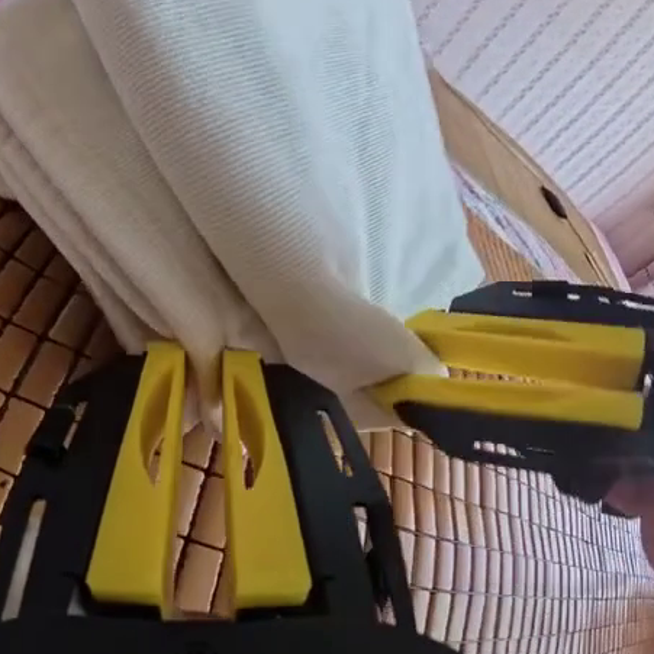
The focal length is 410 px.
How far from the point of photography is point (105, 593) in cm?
5.1

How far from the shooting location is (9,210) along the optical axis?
0.229 metres

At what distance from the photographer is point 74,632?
0.040 metres

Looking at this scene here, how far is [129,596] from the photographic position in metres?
0.052
